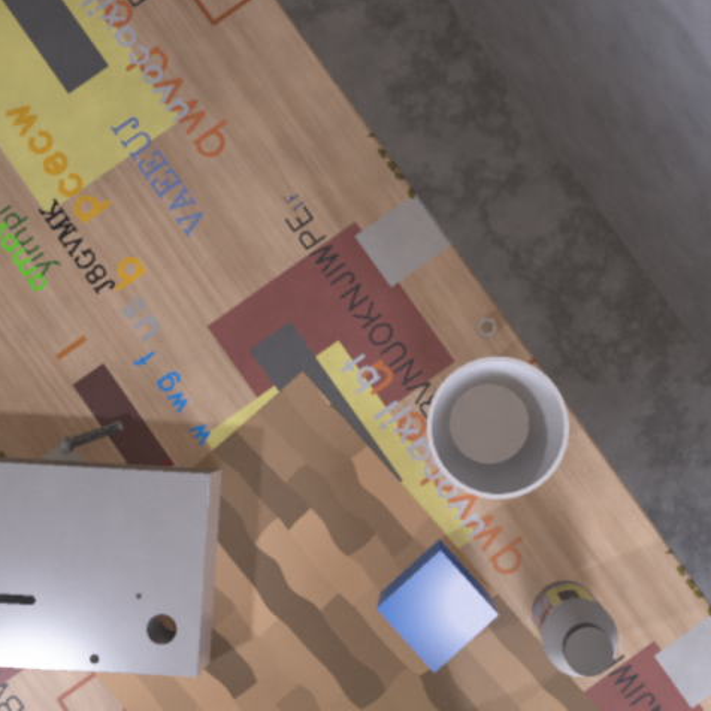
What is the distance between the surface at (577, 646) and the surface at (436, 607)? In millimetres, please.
102 mm

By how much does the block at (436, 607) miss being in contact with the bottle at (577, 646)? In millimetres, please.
29 mm

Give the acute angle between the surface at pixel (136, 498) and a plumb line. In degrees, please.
90 deg

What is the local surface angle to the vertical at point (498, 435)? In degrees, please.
90 deg

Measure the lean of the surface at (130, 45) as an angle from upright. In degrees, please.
90 deg

